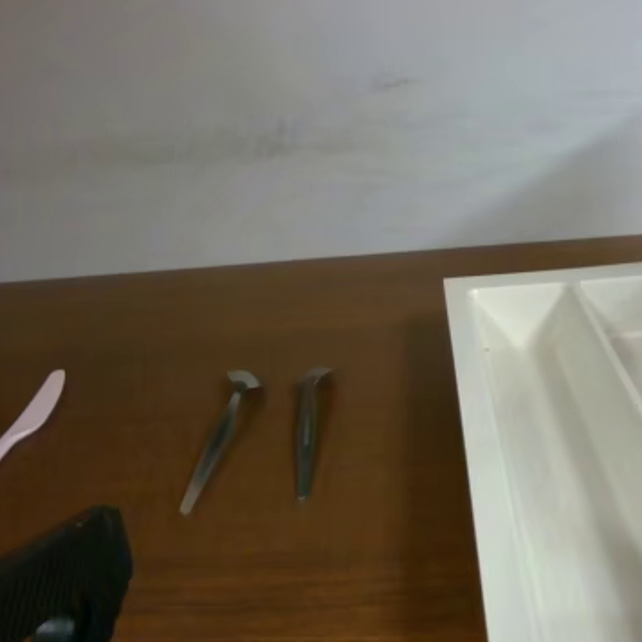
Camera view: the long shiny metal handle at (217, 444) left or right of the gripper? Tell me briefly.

Should be left.

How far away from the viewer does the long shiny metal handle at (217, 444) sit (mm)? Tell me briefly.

About 379 millimetres from the camera.

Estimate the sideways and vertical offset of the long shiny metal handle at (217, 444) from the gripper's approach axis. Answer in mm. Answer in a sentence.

Move the gripper 125 millimetres left and 164 millimetres down.

